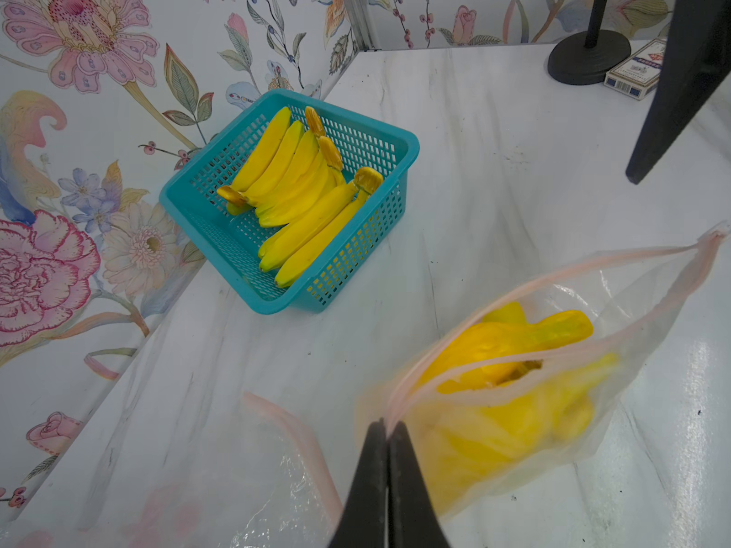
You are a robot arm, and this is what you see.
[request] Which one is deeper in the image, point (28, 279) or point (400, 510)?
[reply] point (28, 279)
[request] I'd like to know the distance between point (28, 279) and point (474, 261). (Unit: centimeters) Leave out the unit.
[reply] 55.4
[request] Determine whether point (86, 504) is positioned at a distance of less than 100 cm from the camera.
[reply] Yes
